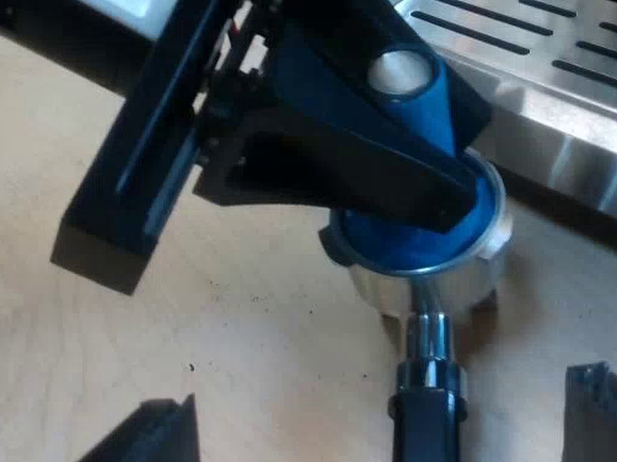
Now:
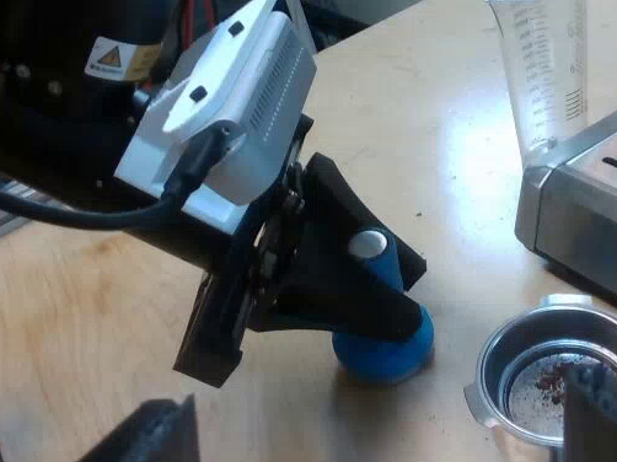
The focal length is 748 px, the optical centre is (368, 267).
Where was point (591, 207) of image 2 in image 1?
hidden
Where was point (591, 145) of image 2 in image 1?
out of view
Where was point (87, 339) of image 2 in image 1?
out of view
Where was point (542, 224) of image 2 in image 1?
hidden
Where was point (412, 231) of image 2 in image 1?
hidden
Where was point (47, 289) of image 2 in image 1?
out of view
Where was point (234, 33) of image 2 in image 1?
out of view
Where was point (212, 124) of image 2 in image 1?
out of view
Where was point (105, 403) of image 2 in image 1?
out of view
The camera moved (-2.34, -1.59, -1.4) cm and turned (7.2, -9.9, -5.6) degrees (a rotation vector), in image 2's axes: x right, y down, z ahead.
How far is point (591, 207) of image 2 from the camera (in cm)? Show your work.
Same point in image 1: hidden, so can't triangulate
Depth ≈ 34.7 cm
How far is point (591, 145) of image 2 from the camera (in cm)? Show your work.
Same point in image 1: out of view, so can't triangulate
Depth ≈ 37.9 cm
